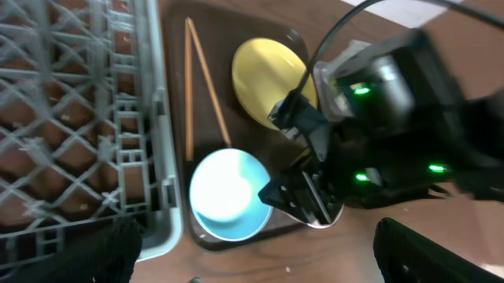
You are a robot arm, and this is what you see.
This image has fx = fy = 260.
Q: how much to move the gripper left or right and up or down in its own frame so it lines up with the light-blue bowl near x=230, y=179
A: Shift 3.5 centimetres left and 14.5 centimetres down.
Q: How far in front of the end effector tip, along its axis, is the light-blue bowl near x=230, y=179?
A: About 24.5 centimetres, forward only.
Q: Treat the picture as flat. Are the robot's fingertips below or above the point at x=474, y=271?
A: In the picture, the robot's fingertips are above the point at x=474, y=271.
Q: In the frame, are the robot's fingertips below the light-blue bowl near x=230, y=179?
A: Yes.
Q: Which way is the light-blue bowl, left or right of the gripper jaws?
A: From what I can see, left.
